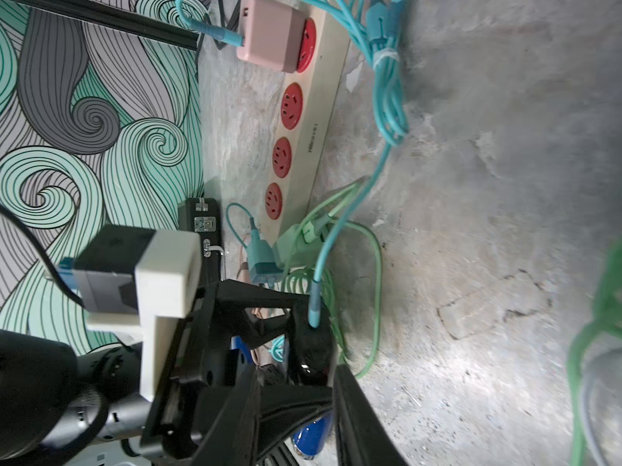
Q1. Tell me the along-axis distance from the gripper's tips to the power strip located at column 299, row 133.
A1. roughly 18.3cm

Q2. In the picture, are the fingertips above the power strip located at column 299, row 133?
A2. no

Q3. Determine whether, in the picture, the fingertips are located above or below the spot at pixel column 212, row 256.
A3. below

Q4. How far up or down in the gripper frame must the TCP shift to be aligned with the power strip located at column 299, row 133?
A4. up: 5.6cm

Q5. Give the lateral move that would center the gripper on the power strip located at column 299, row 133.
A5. right: 0.5cm

